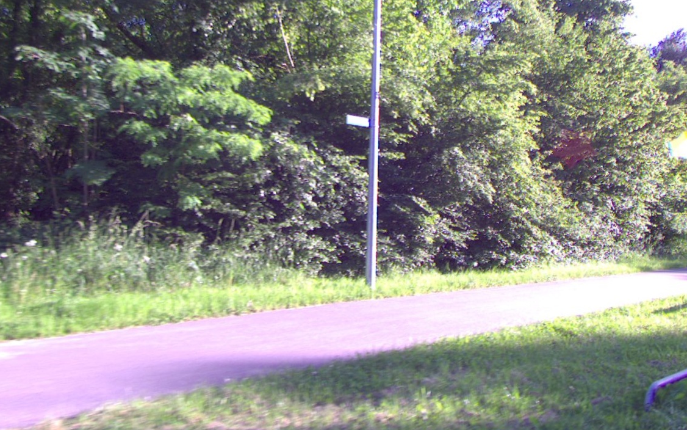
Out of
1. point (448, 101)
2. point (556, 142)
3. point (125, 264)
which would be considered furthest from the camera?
point (556, 142)

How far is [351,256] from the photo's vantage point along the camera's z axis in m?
13.2

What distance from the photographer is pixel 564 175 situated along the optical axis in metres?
19.7

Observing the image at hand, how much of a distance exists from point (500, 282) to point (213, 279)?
6.88 meters

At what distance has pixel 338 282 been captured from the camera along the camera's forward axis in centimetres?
1115

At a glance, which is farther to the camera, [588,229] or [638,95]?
[638,95]

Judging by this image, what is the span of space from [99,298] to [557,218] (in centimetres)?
1215

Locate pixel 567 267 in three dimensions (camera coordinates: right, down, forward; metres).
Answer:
(6.11, 1.38, 17.32)

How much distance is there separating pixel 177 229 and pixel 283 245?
7.25 feet

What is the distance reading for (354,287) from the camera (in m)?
10.8

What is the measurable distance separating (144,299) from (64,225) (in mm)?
3009

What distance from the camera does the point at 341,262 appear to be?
1295 centimetres

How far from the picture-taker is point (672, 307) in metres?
11.3

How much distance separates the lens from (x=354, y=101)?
13011 mm

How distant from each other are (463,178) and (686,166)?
60.8 ft

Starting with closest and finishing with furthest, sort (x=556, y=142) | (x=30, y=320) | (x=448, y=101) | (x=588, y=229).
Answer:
(x=30, y=320) → (x=448, y=101) → (x=588, y=229) → (x=556, y=142)

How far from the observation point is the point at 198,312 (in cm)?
835

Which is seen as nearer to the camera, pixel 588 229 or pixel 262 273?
pixel 262 273

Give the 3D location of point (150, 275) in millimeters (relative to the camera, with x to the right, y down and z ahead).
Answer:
(-3158, 951, 9620)

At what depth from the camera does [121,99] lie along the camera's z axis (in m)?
10.7

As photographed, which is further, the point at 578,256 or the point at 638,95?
the point at 638,95

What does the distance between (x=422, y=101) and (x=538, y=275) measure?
208 inches

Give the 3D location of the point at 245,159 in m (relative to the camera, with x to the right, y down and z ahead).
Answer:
(-1.83, -1.00, 11.12)
